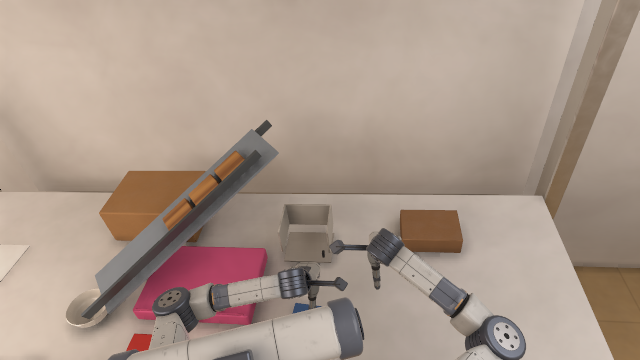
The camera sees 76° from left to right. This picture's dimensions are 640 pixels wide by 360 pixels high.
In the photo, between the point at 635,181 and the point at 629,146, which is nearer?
the point at 629,146

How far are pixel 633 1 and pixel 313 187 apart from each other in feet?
4.107

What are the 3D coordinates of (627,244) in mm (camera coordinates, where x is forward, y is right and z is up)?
(2021, 1522, -319)

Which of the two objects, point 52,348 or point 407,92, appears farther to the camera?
point 407,92

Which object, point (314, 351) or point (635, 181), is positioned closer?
point (314, 351)

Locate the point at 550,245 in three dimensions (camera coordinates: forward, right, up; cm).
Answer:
(124.8, 70.5, -20.0)

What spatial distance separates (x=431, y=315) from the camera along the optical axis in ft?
3.636

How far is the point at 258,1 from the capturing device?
1.324 meters

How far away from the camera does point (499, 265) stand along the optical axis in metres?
1.210

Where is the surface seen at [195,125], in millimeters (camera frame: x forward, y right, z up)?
(1681, -513, 224)

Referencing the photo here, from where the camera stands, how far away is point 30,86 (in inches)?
64.53

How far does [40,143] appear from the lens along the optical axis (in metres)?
1.838

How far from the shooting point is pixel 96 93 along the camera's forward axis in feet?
5.340

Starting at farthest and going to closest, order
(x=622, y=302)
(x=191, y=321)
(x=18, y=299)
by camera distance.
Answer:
(x=622, y=302) → (x=18, y=299) → (x=191, y=321)

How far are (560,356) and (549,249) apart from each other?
0.344 metres

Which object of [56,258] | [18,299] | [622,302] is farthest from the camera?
[622,302]

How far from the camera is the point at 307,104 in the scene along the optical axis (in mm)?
1559

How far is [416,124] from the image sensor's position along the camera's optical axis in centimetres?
156.7

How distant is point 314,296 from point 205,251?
0.451m

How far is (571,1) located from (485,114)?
432 mm

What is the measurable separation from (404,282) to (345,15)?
2.821 feet

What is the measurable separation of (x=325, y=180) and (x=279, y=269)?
0.620m

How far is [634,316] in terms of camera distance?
1931 mm
